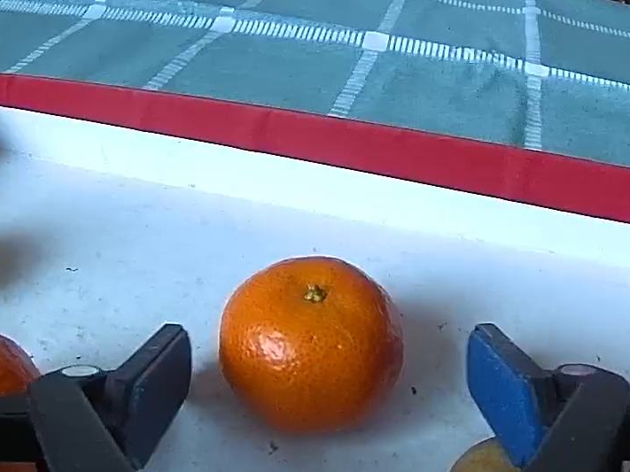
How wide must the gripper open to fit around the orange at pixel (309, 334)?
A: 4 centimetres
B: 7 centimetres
A

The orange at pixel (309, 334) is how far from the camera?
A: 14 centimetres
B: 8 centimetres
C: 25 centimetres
A

